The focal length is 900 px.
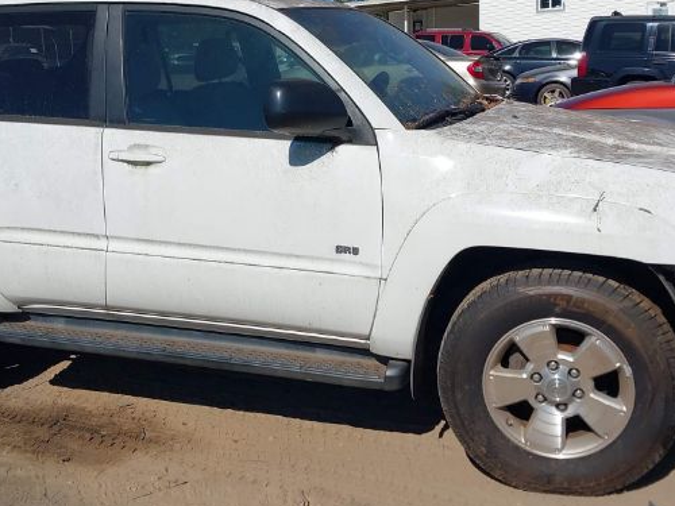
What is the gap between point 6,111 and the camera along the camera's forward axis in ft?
12.9

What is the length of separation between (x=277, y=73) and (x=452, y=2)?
121ft

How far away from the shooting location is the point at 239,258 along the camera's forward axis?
11.7 feet

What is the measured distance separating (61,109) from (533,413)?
232 centimetres

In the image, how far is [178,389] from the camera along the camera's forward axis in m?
4.46

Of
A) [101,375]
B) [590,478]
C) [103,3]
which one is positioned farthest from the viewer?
[101,375]

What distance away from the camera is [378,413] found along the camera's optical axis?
13.6ft

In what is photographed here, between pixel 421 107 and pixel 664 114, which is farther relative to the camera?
pixel 664 114

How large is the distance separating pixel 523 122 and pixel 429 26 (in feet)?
129

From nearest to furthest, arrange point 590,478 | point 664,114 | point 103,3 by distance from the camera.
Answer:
point 590,478, point 103,3, point 664,114

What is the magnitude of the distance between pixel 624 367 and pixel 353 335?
1.00m

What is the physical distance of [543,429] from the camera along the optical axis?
334cm

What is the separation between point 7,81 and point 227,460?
6.36 feet

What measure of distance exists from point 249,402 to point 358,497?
3.28ft

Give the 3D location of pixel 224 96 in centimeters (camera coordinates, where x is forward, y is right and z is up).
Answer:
(370, -47, 65)

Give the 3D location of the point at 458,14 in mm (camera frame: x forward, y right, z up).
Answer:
(41238, 5536, 10963)

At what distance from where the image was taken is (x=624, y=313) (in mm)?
3153

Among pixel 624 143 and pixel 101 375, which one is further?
pixel 101 375

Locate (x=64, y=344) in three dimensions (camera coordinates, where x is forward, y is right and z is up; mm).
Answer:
(3912, -1190, -399)

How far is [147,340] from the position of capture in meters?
3.81

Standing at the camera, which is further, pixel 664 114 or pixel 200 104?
pixel 664 114

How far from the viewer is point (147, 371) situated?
469cm

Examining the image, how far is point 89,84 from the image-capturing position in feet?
12.6
